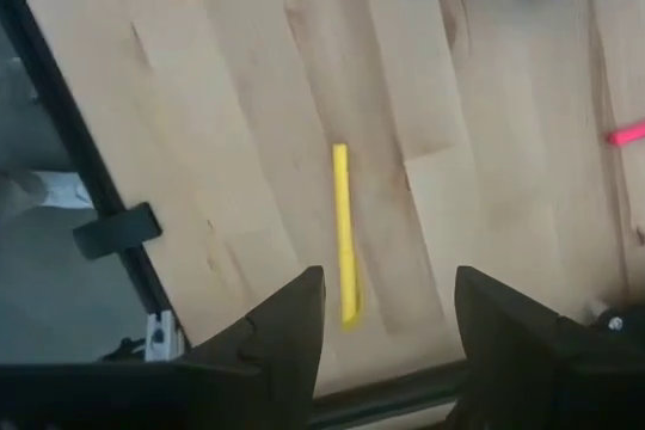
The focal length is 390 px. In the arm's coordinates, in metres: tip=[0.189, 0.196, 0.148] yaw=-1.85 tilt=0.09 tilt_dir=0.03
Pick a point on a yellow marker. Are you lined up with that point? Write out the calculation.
Yellow marker: at (345, 233)
Where the gripper would land: (378, 178)
Gap right in the image ≈ -0.023 m
Gap up in the image ≈ -0.039 m
Image right, in the arm's axes = (cos(yaw), sin(yaw)) = (cos(-1.85), sin(-1.85)) = (-0.276, -0.961)
Image up, in the arm's axes = (-sin(yaw), cos(yaw)) = (0.961, -0.276)
Move = gap right * image right + gap up * image up = -0.023 * (-0.276, -0.961) + (-0.039) * (0.961, -0.276) = (-0.031, 0.033) m
New position = tip + move = (0.189, 0.196) + (-0.031, 0.033) = (0.158, 0.229) m
Distance to move = sqrt((-0.031)^2 + 0.033^2) = 0.045 m
Lined up (within 0.02 m)? 0.045 >= 0.02, so no
